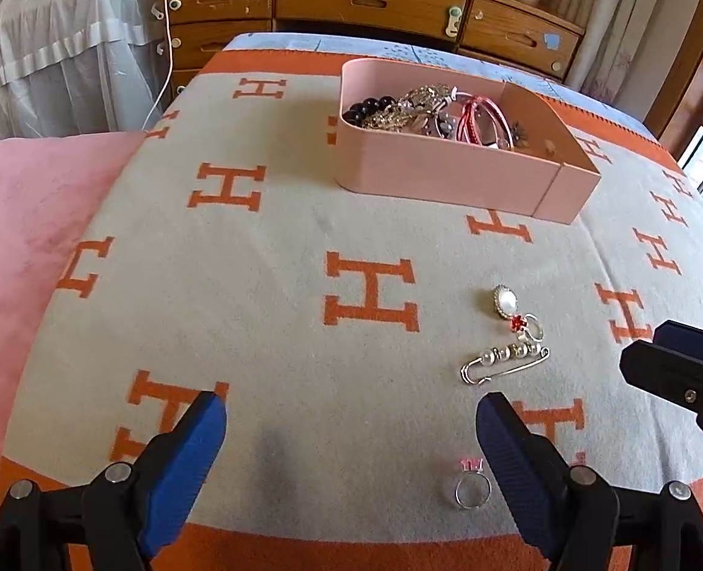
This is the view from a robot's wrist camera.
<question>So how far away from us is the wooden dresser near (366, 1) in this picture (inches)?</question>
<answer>30.0 inches</answer>
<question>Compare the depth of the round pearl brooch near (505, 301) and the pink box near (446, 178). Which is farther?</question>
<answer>the pink box</answer>
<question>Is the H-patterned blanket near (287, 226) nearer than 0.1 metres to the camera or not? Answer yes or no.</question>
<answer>no</answer>
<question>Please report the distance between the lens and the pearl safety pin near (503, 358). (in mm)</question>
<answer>171 millimetres</answer>
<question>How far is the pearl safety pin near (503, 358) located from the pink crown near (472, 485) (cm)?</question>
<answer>6.4 centimetres</answer>
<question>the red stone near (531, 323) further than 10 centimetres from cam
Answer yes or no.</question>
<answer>yes</answer>
